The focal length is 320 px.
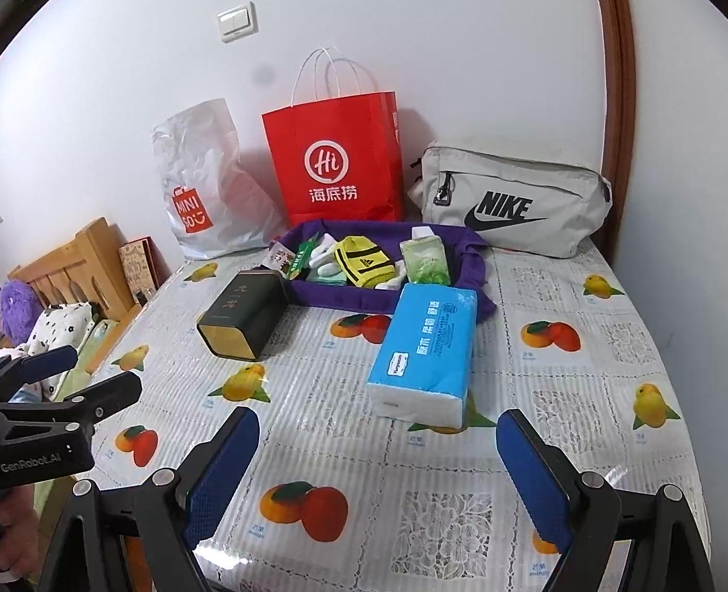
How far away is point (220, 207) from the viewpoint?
0.555m

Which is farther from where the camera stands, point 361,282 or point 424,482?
point 361,282

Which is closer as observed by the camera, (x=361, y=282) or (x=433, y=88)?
(x=361, y=282)

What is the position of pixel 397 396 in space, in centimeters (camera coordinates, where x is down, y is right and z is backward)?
(9.0, 3.0, -27.8)

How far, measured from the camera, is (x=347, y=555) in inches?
7.77

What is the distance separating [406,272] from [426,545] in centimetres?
33.6

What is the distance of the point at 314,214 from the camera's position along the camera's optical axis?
632 mm

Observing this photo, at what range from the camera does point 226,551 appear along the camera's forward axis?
0.201 m

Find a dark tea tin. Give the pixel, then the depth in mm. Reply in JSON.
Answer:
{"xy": [244, 316], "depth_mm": 376}

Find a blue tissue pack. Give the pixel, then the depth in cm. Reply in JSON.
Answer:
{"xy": [426, 352], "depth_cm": 29.2}

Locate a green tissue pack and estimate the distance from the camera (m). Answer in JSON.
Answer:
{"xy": [426, 263], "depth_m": 0.433}

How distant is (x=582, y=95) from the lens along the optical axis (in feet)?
1.545

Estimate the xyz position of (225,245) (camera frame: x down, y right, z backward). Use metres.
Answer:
(-0.108, -0.288, -0.618)

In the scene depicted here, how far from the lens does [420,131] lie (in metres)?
0.608

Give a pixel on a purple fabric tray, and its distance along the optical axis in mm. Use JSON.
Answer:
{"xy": [351, 303], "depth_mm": 441}

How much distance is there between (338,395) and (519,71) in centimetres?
68.5

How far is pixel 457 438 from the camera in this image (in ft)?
0.895

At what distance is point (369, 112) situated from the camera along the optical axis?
48.5 centimetres

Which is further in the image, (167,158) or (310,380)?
(167,158)

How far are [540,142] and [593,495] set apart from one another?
715mm

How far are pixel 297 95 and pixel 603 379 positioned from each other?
0.743 meters
